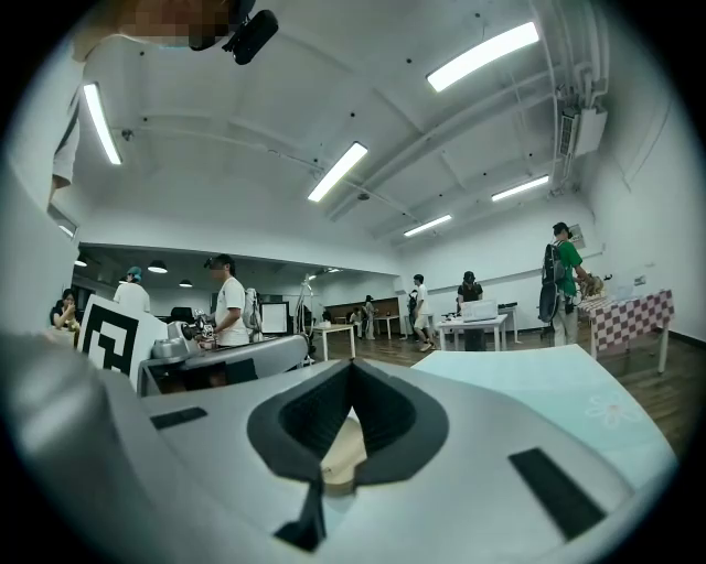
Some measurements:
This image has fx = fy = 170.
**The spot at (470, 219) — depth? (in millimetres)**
approximately 3773 mm

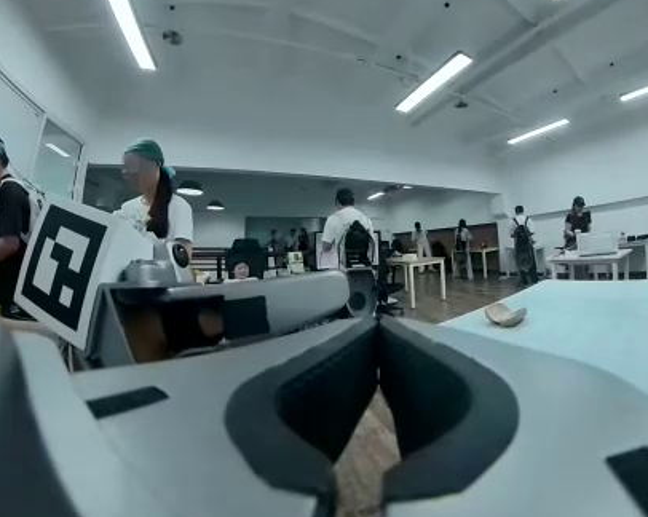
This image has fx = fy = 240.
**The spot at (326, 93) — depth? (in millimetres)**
approximately 3452 mm

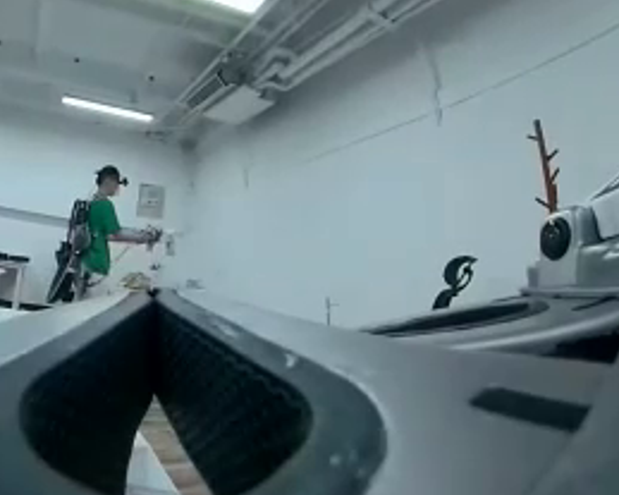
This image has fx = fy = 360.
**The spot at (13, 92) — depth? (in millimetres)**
approximately 3589 mm

